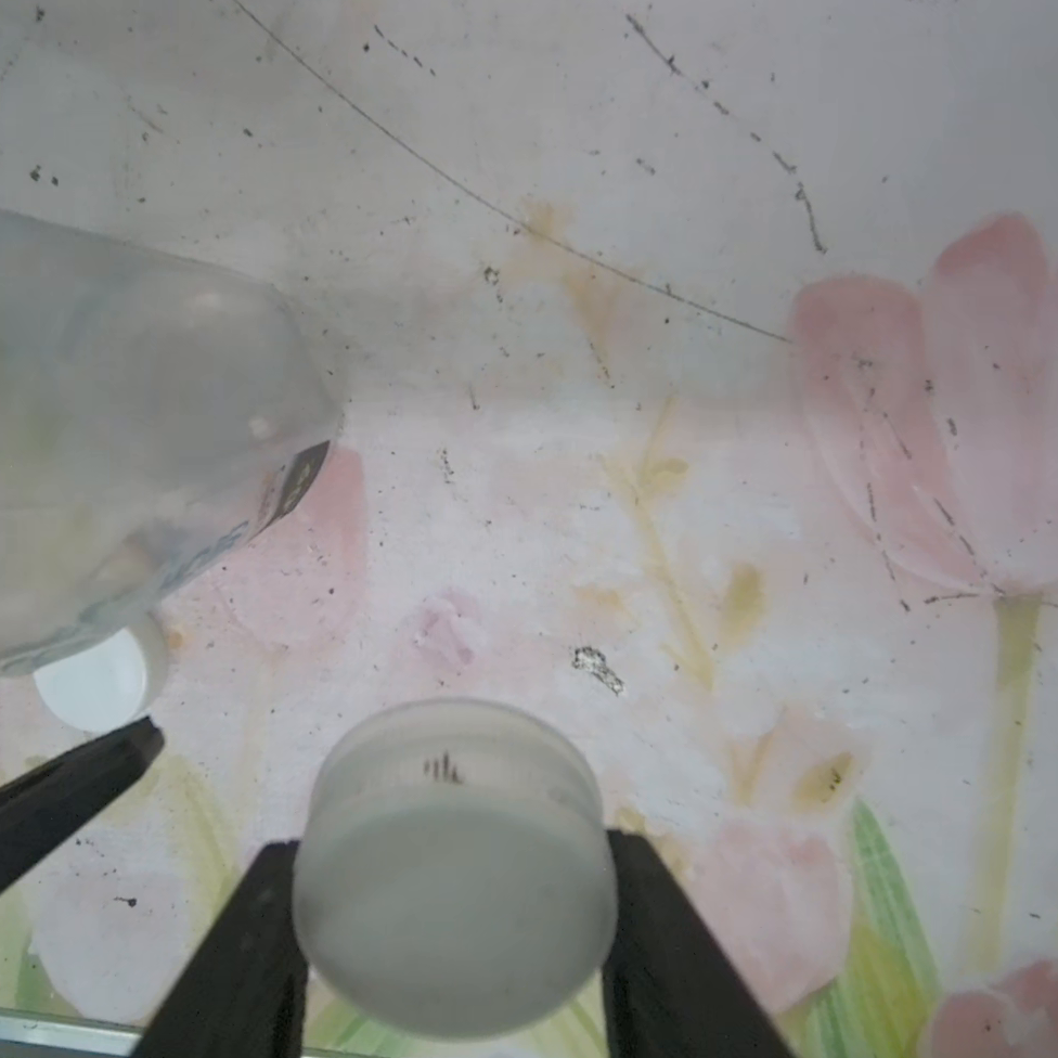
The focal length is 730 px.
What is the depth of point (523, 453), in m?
0.219
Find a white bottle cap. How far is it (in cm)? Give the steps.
Position in the image: (451, 894)
Edges: (294, 868), (614, 868)
Apparent size = 614 - 294 = 320 px
Actual size ≈ 3.6 cm
Depth = focal length * actual size / apparent size = 730 * 3.6 / 320 = 8.2 cm
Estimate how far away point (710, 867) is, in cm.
22.9
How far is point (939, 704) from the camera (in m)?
0.215
